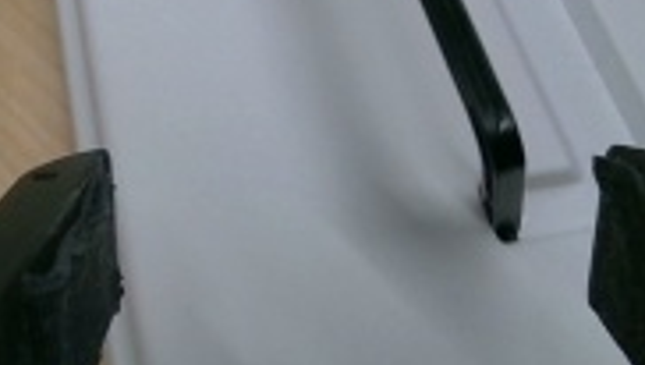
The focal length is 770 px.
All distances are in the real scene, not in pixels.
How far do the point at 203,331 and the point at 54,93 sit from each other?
0.275 ft

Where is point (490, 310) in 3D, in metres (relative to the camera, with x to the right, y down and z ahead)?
(0.036, 0.027, 0.168)

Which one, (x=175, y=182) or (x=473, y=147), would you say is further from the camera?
(x=473, y=147)

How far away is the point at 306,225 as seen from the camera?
16.7 centimetres

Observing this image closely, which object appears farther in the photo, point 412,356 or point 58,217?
point 412,356

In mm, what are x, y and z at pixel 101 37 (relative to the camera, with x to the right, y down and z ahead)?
(-52, -34, 176)

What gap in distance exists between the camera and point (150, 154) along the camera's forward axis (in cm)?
16.6

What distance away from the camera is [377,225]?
6.74 inches

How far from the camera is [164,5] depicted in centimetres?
18.4

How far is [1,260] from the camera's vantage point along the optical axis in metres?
0.072

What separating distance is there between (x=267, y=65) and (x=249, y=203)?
0.037 metres

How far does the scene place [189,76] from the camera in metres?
0.177

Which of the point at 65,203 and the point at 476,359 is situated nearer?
the point at 65,203

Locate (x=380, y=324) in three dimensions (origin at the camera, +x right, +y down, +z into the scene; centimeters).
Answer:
(1.2, 2.9, 16.1)

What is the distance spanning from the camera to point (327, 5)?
0.644ft

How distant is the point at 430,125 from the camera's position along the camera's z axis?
187mm

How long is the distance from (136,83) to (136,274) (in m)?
0.046

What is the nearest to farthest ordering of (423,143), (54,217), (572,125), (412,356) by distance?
(54,217)
(412,356)
(423,143)
(572,125)

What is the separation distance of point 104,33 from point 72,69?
12 mm

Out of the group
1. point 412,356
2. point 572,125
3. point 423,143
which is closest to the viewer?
point 412,356

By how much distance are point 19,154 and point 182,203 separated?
53 millimetres

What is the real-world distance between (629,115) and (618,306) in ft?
0.414

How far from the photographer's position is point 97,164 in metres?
0.093
